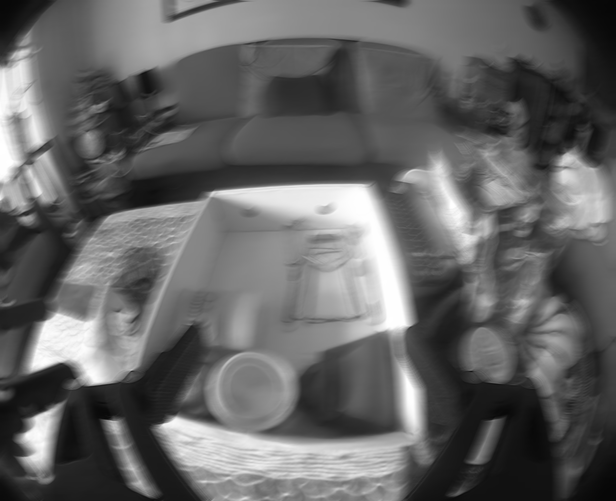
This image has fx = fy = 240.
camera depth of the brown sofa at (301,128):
965 millimeters
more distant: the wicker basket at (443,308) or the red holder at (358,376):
the wicker basket
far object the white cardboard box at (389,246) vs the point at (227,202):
the point at (227,202)
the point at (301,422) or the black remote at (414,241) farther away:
the black remote at (414,241)
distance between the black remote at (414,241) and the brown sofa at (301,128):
884 millimeters
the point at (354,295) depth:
366 millimeters
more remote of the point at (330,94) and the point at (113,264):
the point at (330,94)
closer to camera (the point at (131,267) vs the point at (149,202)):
the point at (131,267)
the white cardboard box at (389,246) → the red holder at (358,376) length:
167 millimeters
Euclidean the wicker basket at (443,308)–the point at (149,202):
1400 millimeters
